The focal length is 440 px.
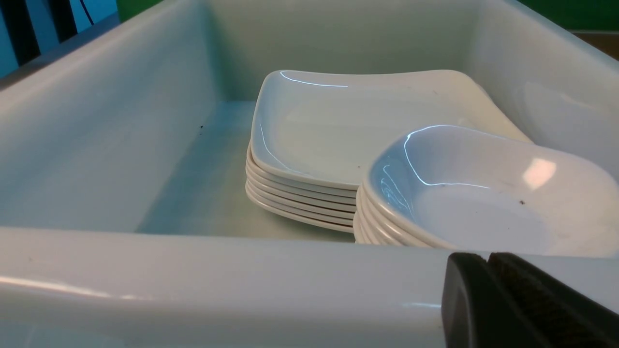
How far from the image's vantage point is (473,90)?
18.44 inches

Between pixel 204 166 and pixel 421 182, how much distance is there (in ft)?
0.909

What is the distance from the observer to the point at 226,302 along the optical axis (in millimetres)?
130

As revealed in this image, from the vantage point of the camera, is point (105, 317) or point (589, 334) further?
point (105, 317)

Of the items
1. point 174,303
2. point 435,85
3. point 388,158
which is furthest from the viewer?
point 435,85

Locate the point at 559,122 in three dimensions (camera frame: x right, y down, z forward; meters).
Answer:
(0.197, -0.045, 0.349)

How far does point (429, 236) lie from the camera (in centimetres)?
19.0

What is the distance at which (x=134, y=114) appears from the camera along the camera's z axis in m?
0.381

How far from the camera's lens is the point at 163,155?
0.442m

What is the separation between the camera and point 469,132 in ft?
0.929

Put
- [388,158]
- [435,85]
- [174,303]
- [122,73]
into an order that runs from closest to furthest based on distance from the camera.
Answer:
[174,303]
[388,158]
[122,73]
[435,85]

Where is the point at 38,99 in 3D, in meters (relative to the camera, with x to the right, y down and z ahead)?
(-0.164, -0.048, 0.264)

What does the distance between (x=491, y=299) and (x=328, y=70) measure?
520 mm

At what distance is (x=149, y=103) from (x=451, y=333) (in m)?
0.369

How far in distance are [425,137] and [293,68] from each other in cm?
34.2

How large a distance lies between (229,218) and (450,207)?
8.27 inches

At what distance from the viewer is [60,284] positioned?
13.4 centimetres

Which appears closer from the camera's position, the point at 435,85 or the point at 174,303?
the point at 174,303

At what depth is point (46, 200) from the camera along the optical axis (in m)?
0.273

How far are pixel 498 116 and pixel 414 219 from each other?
0.703ft

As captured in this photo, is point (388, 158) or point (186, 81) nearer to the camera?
point (388, 158)

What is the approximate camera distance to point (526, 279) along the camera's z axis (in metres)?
0.101

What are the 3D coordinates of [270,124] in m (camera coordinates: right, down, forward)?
(-0.039, -0.052, 0.412)
